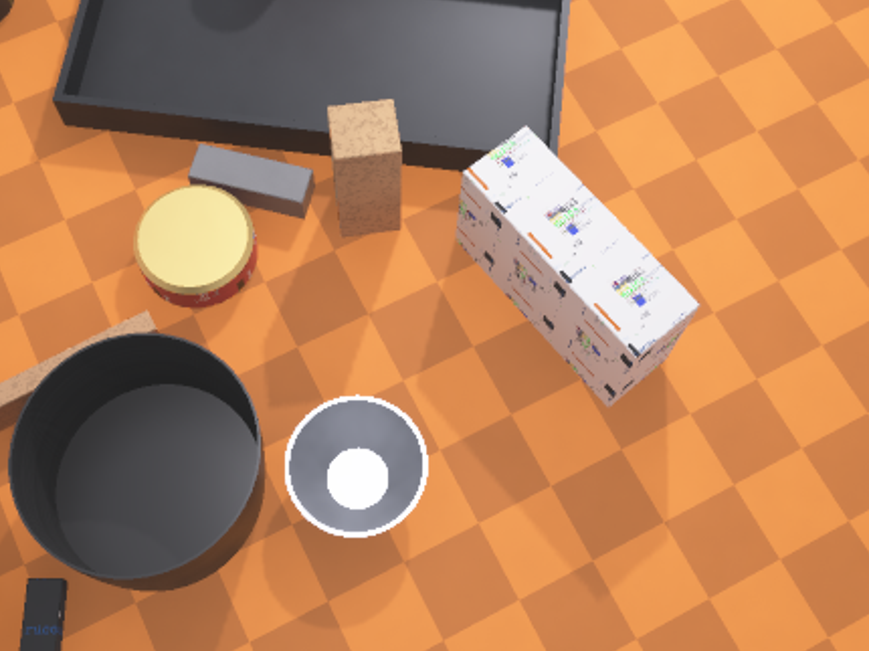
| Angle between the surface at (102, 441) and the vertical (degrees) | 90 |
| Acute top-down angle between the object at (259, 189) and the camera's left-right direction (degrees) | 14 |
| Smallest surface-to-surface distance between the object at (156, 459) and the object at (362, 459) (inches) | 0.5 |
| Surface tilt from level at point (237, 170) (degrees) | 0 |
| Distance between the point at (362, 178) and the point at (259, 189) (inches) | 4.0 |
